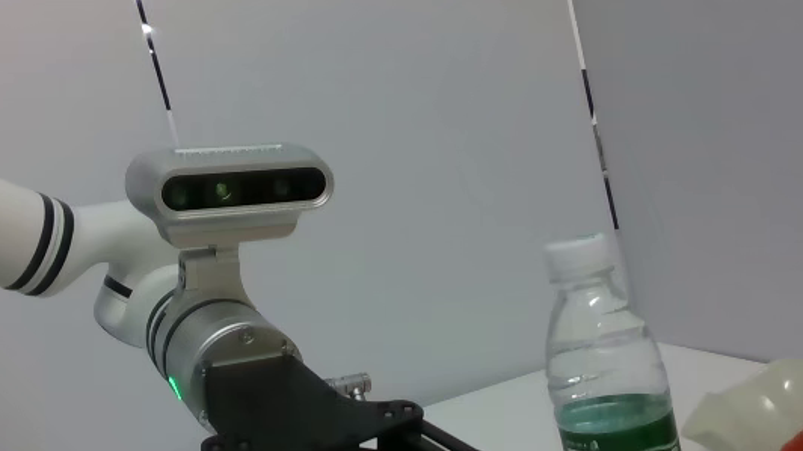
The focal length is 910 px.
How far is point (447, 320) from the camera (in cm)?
91.8
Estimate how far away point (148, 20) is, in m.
0.841
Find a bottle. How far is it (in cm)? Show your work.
Position in the image: (621, 420)
Endpoints: (556, 420), (671, 395)
Apparent size = √((671 − 556)² + (420 − 395)²) = 118 px
Real size ≈ 5.9 cm
Depth = focal length × real size ÷ apparent size = 910 × 5.9 ÷ 118 = 45.5 cm
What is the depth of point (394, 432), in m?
0.326
